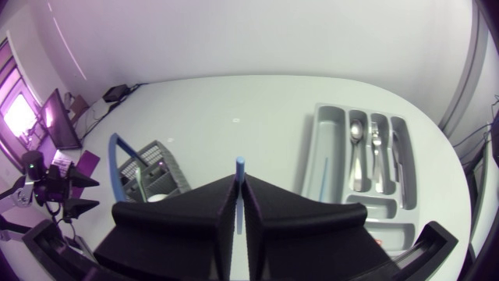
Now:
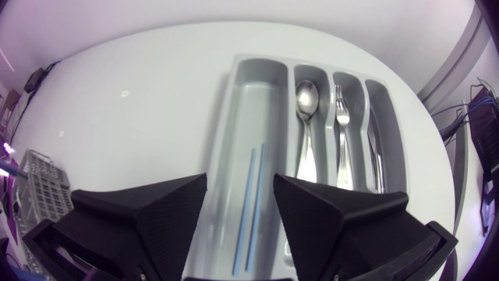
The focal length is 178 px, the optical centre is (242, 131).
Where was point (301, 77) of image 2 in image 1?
[352, 117]
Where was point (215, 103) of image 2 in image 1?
[302, 132]
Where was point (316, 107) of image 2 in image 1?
[362, 135]
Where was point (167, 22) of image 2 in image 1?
[256, 71]
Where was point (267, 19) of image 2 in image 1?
[329, 74]
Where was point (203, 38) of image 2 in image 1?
[288, 88]
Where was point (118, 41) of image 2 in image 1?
[214, 80]
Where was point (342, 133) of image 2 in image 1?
[376, 150]
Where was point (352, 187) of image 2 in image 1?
[382, 182]
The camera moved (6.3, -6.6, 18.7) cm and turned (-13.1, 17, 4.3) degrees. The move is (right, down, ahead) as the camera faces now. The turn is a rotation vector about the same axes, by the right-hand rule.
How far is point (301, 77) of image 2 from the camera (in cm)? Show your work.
Same point in image 1: (352, 117)
Lens distortion: too large to triangulate
Depth ≈ 26.7 cm
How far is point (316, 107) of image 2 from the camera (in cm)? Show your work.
Same point in image 1: (362, 135)
Lens distortion: too large to triangulate
Depth ≈ 26.5 cm
